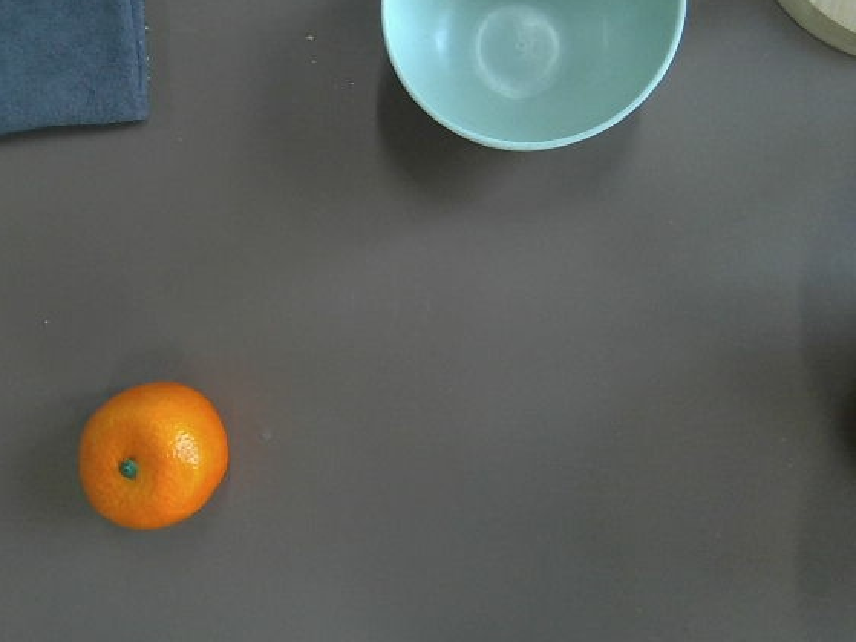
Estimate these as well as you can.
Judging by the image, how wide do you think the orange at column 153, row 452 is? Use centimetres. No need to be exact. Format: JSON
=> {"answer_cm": 7}
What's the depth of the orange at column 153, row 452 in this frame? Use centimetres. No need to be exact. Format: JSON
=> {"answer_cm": 34}
